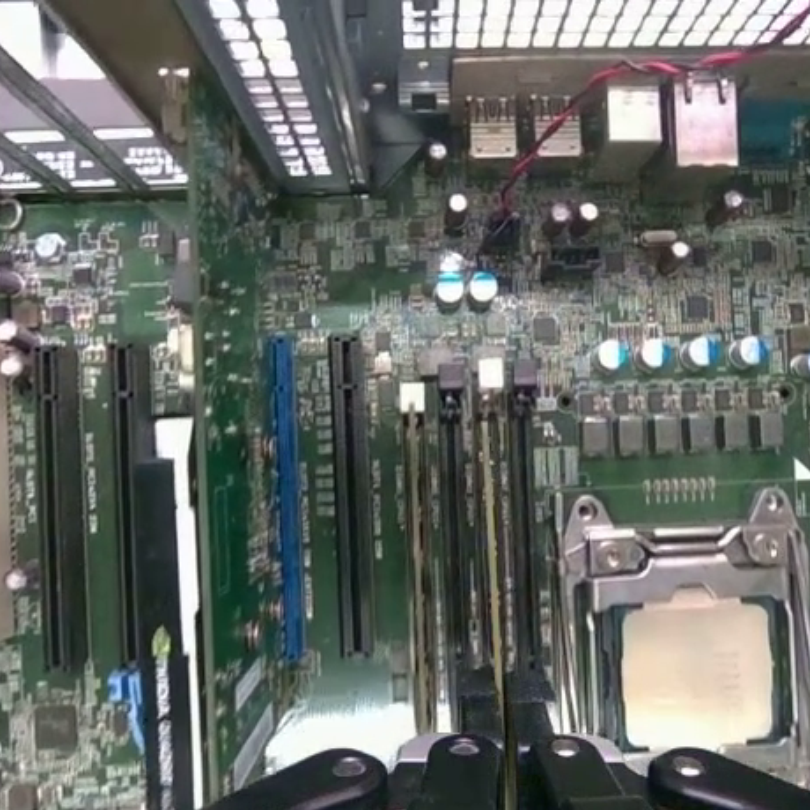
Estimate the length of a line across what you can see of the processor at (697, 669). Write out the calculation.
True span: about 4.3 cm
Edge pixels: (622, 669), (772, 669)
Apparent span = 772 - 622 = 150 px
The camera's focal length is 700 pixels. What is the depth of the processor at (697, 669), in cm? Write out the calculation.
Depth = focal length * true span / apparent span = 700 * 4.3 / 150 = 20.1 cm
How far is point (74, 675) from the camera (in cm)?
19.6
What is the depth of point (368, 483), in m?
0.201
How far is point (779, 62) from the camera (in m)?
0.177
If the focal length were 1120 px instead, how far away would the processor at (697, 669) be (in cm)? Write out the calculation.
Depth = focal length * true span / apparent span = 1120 * 4.3 / 150 = 32.1 cm
